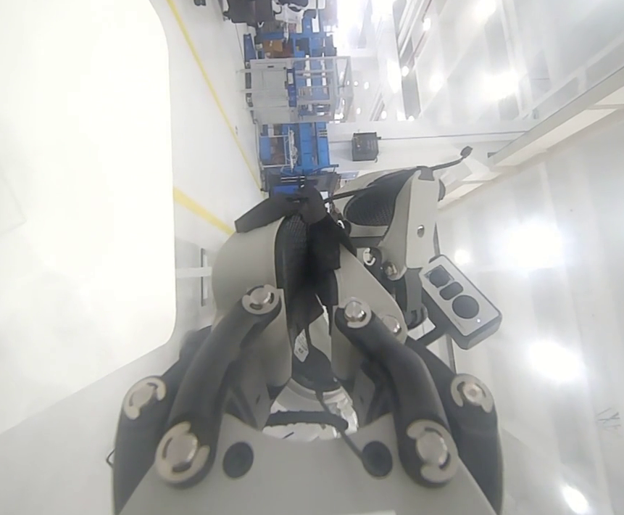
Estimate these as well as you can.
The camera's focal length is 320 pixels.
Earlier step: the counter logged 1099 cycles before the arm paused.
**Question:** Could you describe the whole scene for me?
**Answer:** A grey and black robotic gripper with jointed links fills the lower part of the view. Behind it is a bright, mostly white indoor space with blue equipment and shiny ceiling lights. A large plain white surface takes up the left side.

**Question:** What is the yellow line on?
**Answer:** The pale floor.

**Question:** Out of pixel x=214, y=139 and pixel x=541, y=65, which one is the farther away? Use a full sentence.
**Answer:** As for pixel x=214, y=139 and pixel x=541, y=65, the farther away is pixel x=541, y=65.

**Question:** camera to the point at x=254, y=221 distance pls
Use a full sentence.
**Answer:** Relative to the camera, the point at x=254, y=221 sits at a depth of 0.5 feet.

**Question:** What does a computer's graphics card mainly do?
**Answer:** It renders images for display.

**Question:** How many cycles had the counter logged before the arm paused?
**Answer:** 1099 cycles

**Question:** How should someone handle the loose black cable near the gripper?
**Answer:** Gently, without pulling or snagging it.

